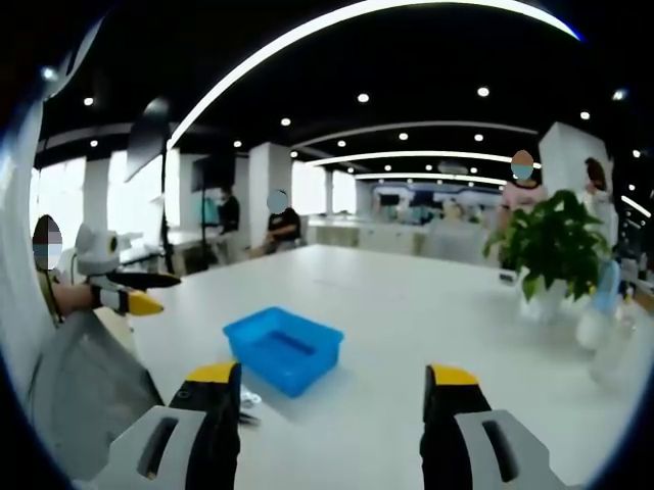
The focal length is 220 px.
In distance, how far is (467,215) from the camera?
4.098 m

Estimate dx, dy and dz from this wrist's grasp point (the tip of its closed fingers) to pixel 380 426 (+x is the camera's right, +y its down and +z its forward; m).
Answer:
(0.057, 0.138, 0.073)

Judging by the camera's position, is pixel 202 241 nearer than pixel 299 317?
No

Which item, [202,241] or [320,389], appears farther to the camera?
[202,241]

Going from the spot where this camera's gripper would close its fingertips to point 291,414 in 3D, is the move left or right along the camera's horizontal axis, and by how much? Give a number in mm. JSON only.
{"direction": "left", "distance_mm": 52}

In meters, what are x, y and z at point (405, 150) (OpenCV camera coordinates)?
(1.711, -2.501, 4.249)

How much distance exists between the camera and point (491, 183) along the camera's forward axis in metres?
3.848

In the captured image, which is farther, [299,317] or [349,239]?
[349,239]

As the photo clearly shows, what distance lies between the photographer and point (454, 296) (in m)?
0.573

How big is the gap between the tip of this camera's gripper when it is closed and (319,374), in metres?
0.190

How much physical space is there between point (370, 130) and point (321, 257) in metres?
3.376

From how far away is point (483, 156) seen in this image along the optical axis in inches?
131.85

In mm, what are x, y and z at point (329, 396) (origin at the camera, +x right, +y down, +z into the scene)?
(0, 185, 253)

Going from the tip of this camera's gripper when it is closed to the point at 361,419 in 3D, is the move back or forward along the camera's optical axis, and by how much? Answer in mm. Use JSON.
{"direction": "forward", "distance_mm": 87}

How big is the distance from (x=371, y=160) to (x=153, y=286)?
572.2 centimetres

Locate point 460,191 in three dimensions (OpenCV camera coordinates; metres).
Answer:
(3.127, -1.658, 4.316)

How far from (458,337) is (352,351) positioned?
0.227m

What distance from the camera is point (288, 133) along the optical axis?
3548 mm

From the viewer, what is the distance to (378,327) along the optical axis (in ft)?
1.427

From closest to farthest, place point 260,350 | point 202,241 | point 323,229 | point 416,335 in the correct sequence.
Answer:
point 260,350
point 416,335
point 202,241
point 323,229

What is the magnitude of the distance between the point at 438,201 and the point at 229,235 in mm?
4631

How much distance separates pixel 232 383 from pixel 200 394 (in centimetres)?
2.4

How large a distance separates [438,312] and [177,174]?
4.442m

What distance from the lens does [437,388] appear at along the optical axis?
104 mm

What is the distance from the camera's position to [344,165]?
5119mm

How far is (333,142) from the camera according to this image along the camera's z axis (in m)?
4.244

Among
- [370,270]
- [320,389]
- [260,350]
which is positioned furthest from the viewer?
[370,270]
